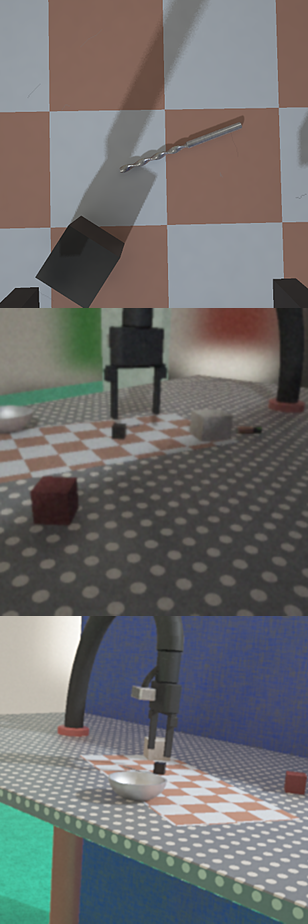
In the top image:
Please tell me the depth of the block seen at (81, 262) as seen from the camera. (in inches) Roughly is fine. Estimated at 5 inches.
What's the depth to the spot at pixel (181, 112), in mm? About 151 millimetres.
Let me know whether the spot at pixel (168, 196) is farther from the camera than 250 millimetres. no
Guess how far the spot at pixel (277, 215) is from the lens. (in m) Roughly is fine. It's 0.15 metres away.
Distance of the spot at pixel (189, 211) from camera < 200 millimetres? yes
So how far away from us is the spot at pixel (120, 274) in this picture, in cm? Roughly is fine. 15 centimetres.
